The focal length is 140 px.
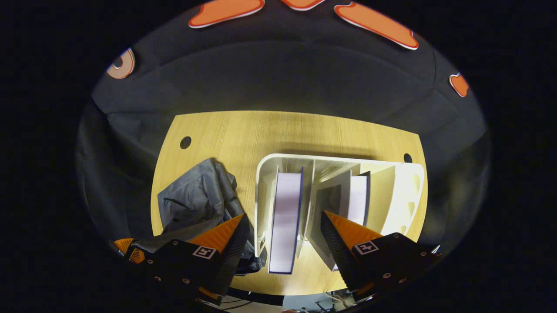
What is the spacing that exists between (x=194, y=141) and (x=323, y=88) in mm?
460

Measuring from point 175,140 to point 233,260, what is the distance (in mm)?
561

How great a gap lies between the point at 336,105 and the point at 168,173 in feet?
2.091

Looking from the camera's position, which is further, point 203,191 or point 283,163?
point 203,191

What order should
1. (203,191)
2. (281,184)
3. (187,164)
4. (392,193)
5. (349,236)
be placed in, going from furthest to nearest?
(187,164)
(203,191)
(392,193)
(281,184)
(349,236)

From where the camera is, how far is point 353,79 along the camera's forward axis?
0.733ft

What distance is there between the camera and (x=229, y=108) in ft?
1.442

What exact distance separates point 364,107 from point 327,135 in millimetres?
164

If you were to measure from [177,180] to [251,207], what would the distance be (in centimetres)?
25.1

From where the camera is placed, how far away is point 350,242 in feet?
0.246

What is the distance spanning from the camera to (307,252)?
0.307 m

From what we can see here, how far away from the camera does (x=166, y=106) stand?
1.232 feet

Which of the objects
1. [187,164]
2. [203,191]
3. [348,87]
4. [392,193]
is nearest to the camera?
[392,193]

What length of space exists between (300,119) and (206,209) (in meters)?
0.415

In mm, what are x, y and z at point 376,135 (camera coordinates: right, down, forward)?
(359, -101, 415)

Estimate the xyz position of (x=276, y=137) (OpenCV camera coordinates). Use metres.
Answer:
(-0.009, -0.079, 0.427)

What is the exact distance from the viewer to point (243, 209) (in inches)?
14.09

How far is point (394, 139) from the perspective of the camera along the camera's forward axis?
0.406 metres

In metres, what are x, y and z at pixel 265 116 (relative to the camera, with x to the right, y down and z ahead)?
(-0.045, -0.168, 0.452)

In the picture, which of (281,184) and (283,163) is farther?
(283,163)

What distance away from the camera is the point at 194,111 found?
0.446m

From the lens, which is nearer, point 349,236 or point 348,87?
point 349,236

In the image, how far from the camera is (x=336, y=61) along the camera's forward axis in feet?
0.591
